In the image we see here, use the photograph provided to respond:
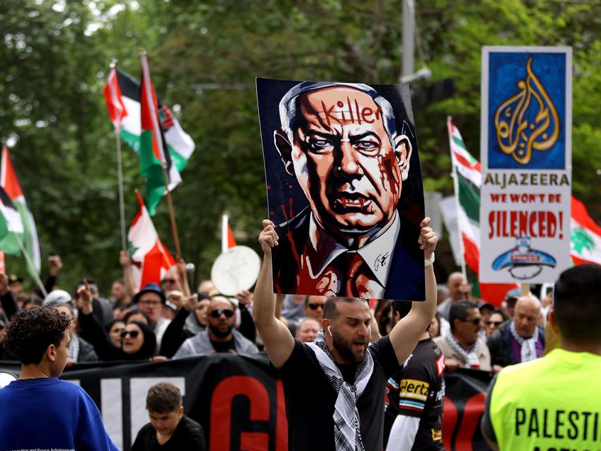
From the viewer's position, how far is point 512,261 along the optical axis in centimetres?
1021

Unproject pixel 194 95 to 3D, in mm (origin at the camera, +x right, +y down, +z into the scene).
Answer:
(-2648, -3234, 28863)

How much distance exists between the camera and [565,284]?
12.2ft

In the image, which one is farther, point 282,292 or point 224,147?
point 224,147

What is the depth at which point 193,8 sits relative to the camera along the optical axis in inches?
1169

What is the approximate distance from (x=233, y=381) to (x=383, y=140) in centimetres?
404

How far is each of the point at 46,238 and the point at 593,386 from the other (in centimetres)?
2706

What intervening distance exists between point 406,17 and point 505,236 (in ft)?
38.5

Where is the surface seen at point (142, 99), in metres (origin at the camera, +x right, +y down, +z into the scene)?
(-1.88, -1.50, 13.80)

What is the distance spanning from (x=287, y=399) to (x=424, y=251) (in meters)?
1.03

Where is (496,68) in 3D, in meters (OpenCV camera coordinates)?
(1.81, -1.45, 10.60)

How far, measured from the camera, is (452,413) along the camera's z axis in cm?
942

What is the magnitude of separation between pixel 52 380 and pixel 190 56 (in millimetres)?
24003

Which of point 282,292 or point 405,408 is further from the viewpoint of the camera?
point 405,408

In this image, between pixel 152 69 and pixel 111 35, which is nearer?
pixel 152 69

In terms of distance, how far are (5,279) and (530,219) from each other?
20.7 feet

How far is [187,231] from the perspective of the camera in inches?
1181

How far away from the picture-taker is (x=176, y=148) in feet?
50.3

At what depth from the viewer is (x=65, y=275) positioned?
34.7 m

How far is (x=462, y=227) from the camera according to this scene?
46.4ft

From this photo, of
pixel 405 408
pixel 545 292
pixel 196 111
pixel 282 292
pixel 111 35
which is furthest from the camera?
pixel 111 35

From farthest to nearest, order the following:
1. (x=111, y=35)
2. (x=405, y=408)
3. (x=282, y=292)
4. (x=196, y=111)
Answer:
(x=111, y=35), (x=196, y=111), (x=405, y=408), (x=282, y=292)

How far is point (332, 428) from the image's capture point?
5352 millimetres
